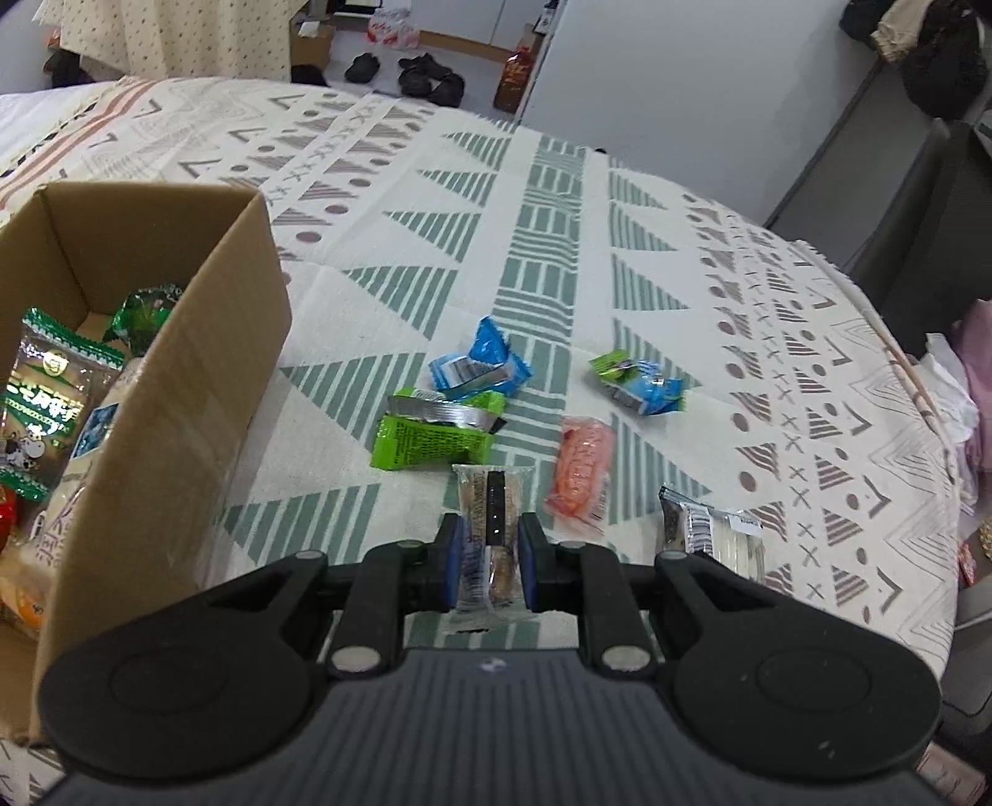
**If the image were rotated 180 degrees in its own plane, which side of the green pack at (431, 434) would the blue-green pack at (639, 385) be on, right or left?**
Left

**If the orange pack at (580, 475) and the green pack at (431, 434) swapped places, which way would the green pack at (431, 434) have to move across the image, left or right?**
Right

